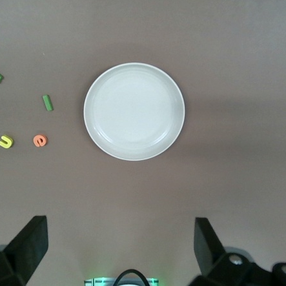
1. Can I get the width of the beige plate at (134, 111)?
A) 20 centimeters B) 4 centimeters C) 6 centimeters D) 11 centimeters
A
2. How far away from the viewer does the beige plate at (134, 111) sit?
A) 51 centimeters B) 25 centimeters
A
